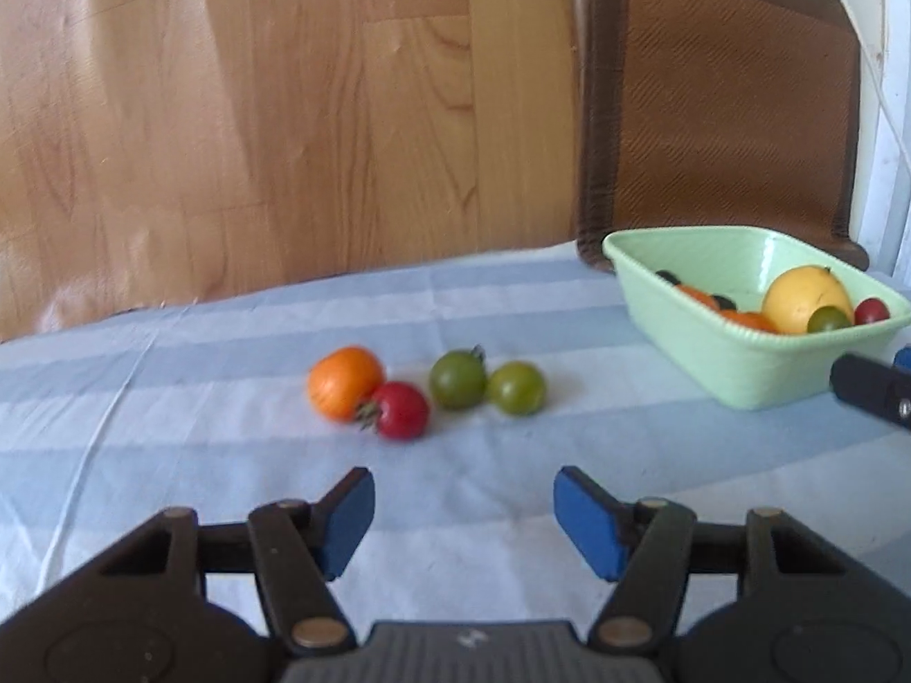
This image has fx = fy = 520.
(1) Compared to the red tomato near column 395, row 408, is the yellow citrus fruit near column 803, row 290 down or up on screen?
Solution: up
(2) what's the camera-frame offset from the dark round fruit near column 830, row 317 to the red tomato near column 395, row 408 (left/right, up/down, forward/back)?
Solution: 22.6 cm left, 4.4 cm down and 0.2 cm forward
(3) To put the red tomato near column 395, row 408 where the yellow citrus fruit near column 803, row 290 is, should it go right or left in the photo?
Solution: right
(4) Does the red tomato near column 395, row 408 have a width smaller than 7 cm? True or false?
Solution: true
